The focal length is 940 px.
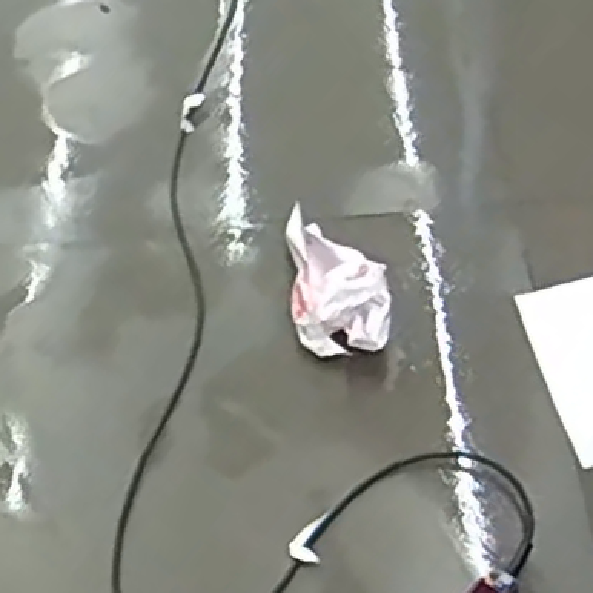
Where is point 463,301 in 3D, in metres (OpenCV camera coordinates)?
(0.187, 0.006, 1.042)

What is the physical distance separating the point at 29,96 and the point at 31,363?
1.893ft

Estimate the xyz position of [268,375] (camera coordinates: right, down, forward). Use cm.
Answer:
(-3.1, 8.7, 103.0)

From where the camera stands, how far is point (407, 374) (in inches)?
40.72

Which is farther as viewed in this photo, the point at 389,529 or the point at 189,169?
the point at 189,169

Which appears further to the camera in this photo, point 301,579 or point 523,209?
point 523,209

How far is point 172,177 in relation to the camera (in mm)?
1242

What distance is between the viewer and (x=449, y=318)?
103.2 centimetres

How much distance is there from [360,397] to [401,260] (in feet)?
0.62

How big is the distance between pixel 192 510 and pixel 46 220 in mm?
493

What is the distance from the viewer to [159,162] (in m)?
1.27

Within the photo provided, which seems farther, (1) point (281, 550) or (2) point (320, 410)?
(2) point (320, 410)

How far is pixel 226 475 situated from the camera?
966mm

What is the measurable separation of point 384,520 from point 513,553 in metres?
0.13

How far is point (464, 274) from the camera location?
1063mm

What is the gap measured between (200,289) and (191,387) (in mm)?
146

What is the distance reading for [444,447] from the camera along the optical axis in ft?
3.14

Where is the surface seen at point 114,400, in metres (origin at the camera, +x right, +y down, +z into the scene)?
(-0.194, 0.111, 1.011)

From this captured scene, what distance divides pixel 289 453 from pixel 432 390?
0.17 meters

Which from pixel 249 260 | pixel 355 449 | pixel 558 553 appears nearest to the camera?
pixel 558 553

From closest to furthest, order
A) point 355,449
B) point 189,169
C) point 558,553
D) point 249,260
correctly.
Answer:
point 558,553 < point 355,449 < point 249,260 < point 189,169

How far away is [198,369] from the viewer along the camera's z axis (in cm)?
103.0

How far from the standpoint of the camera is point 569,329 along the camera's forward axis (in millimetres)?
1054
